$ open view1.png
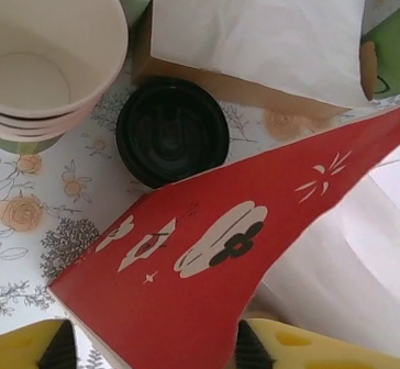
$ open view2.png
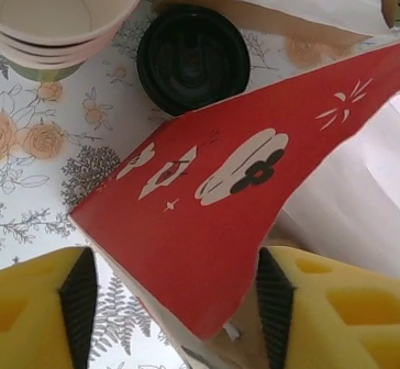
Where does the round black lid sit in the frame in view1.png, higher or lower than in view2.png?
lower
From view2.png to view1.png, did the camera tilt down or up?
up
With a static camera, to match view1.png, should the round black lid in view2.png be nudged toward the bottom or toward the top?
toward the bottom
